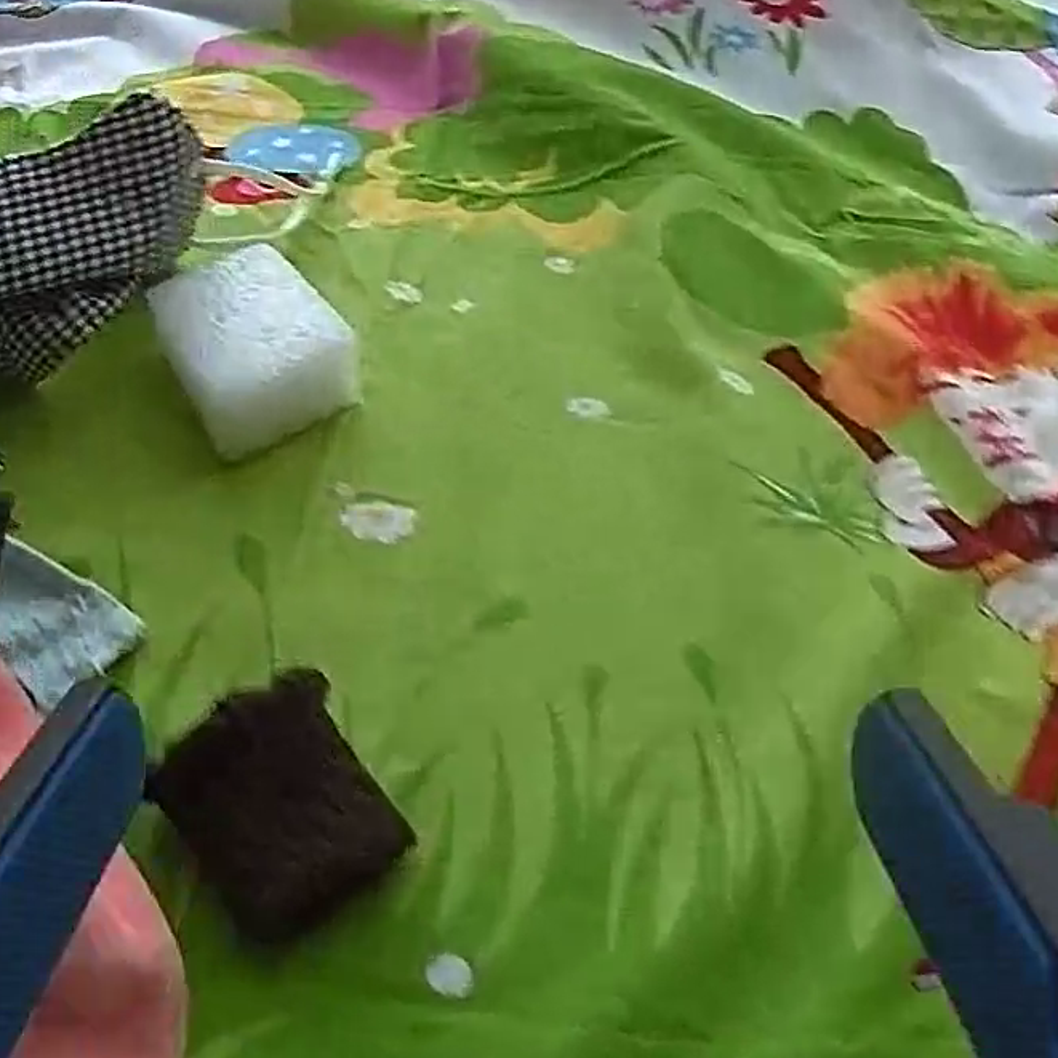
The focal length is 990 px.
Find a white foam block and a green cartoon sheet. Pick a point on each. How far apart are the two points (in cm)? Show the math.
White foam block: at (266, 357), depth ≈ 27.2 cm
Green cartoon sheet: at (826, 328), depth ≈ 32.7 cm
Gap in the image plane ≈ 17.9 cm
Depth gap = 32.7 - 27.2 = 5.5 cm
Total distance = √(gap in the image plane² + depth gap²) = √(17.9² + 5.5²) = 18.7 cm
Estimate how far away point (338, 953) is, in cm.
19.4
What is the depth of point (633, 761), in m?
0.23
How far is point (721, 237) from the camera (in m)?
0.35
